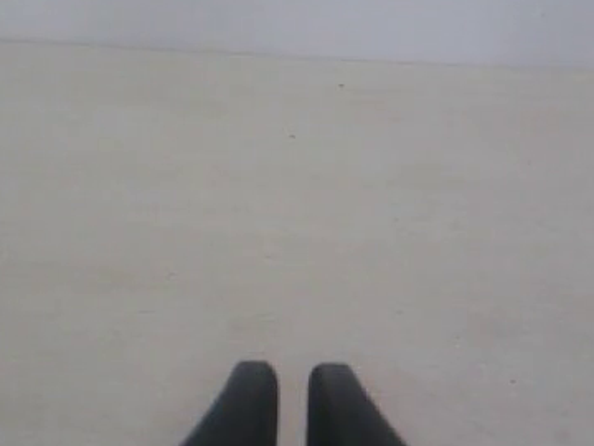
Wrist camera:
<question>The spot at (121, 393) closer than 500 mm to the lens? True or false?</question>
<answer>True</answer>
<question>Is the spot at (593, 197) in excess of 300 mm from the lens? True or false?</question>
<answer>True</answer>
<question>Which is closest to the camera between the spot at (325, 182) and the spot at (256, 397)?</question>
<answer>The spot at (256, 397)</answer>
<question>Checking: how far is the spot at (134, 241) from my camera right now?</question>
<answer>449 mm</answer>
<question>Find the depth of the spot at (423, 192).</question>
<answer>509 mm</answer>
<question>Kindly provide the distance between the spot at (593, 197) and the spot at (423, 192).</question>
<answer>109 mm</answer>
